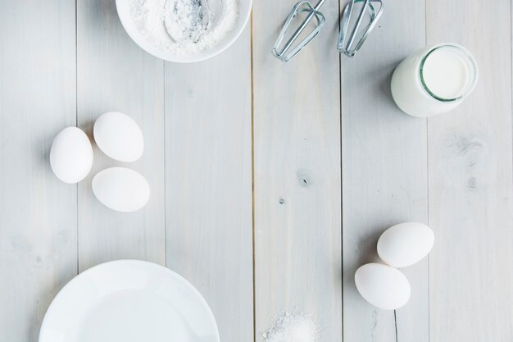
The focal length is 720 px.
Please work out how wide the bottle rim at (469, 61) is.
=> 5.7 cm.
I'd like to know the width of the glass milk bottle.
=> 8.6 cm.
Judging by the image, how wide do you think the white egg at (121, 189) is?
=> 4.1 cm.
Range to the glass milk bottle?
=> 68.5 cm.
